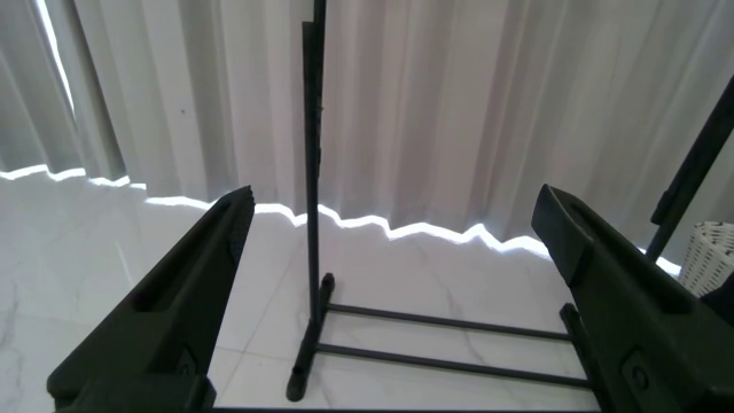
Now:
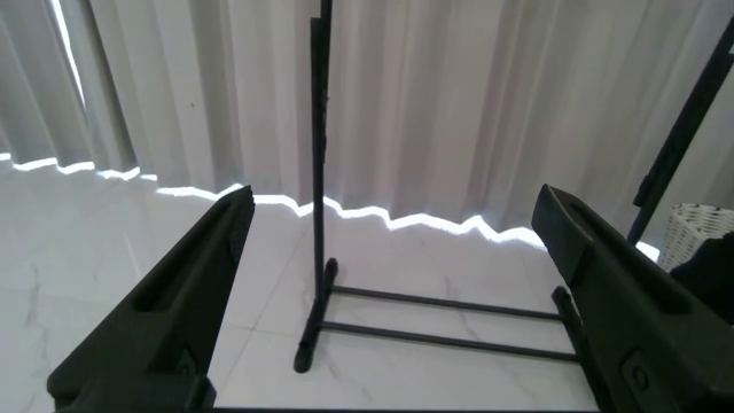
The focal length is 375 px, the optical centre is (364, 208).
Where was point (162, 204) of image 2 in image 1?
[152, 215]
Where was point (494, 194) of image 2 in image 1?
[497, 202]
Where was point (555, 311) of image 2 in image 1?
[564, 330]
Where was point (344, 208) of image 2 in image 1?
[342, 217]
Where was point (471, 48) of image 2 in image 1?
[475, 52]
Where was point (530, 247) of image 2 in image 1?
[535, 256]
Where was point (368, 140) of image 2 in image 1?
[367, 148]
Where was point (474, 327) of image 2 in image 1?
[478, 348]
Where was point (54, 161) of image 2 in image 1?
[44, 167]
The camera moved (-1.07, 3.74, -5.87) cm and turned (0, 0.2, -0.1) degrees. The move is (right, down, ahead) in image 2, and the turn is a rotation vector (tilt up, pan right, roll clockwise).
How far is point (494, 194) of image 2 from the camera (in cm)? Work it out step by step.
Match in image 1: (497, 202)
Lens distortion: small
With the camera's turn undone = (497, 202) rotated by (0, -0.2, 0.1) degrees = (496, 202)
Disparity in y = 202 - 194 = 8 px, too small to triangulate
Estimated depth: about 132.9 cm
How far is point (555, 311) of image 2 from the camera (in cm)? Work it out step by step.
Match in image 1: (564, 330)
Lens distortion: small
With the camera's turn undone = (564, 330) rotated by (0, -0.2, 0.1) degrees = (562, 330)
Disparity in y = 330 - 311 = 19 px
Pixels from centre = 330 - 208 = 122 px
Depth = (focal length * move down - pixels from centre * move ahead) / disparity = (375 * 3.74 - 122 * (-5.87)) / 19 = (1402.5 - (-716.14)) / 19 = 2118.64 / 19 = 111.5 cm
